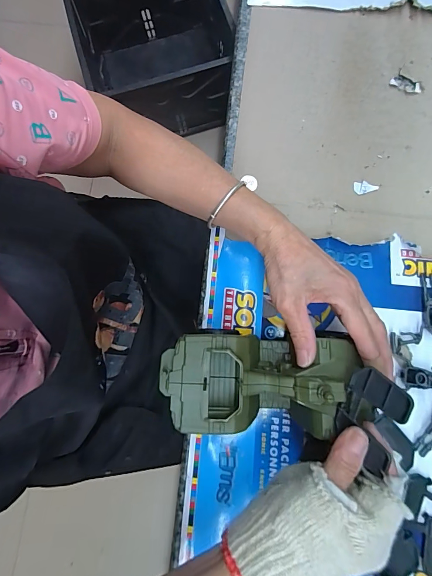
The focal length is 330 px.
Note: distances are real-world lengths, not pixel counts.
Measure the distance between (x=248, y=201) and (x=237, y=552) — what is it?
10.45 inches

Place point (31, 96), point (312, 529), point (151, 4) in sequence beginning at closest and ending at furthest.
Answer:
point (31, 96) < point (312, 529) < point (151, 4)

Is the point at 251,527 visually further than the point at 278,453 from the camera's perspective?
No

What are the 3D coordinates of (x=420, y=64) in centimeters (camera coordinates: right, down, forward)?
(26.5, -29.1, 36.4)

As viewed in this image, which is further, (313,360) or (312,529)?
(313,360)

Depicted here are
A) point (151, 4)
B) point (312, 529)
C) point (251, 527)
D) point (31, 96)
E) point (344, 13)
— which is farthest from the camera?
point (151, 4)

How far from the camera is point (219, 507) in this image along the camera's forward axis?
37.4 cm

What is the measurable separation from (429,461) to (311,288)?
8.63 inches

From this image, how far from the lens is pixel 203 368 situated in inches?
12.10

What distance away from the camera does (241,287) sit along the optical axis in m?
0.370

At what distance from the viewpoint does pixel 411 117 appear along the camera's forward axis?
1.199ft

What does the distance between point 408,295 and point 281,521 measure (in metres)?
0.244

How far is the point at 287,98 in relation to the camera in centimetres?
37.5

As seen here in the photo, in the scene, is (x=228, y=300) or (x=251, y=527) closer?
(x=251, y=527)

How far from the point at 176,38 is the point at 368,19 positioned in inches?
36.07

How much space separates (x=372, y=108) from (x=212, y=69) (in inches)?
22.39

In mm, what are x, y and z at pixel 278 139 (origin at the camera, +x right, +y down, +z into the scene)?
(79, -190, 376)

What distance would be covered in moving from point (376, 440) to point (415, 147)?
319 millimetres

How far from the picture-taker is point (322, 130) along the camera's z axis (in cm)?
37.1

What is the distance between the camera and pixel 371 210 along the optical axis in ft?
1.199

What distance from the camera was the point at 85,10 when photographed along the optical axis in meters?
0.864

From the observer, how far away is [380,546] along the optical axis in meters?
0.266

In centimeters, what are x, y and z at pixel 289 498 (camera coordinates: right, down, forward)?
(5.3, 14.1, 27.5)
